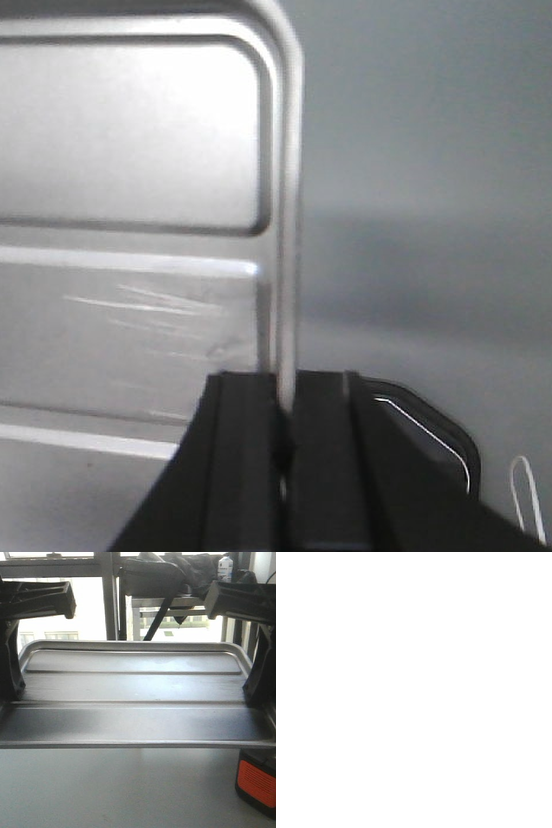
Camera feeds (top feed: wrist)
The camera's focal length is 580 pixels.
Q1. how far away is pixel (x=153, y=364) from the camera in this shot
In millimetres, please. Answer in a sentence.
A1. Measured from the camera, pixel (x=153, y=364) is 145 mm away.

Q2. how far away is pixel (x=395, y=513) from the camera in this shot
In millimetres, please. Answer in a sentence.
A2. Measured from the camera, pixel (x=395, y=513) is 72 mm away.

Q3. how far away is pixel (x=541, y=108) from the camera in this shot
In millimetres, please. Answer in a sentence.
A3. Measured from the camera, pixel (x=541, y=108) is 907 mm away.

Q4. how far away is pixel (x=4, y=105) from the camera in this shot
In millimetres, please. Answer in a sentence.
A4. Measured from the camera, pixel (x=4, y=105) is 136 mm away.

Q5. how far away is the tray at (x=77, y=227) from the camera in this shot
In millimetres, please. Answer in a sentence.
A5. Measured from the camera, the tray at (x=77, y=227) is 139 mm away.

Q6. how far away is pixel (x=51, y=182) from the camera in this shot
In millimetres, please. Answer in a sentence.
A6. Measured from the camera, pixel (x=51, y=182) is 137 mm away.

